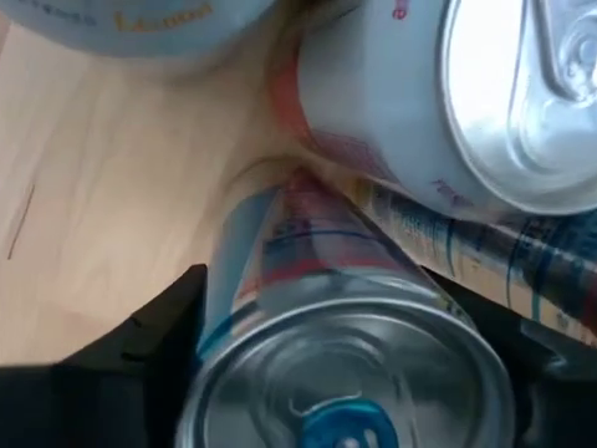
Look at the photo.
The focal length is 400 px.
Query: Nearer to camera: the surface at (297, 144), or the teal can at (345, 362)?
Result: The teal can at (345, 362).
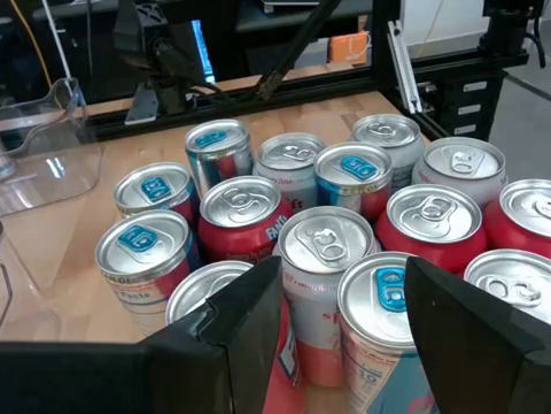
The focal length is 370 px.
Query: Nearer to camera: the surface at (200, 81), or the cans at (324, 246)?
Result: The cans at (324, 246).
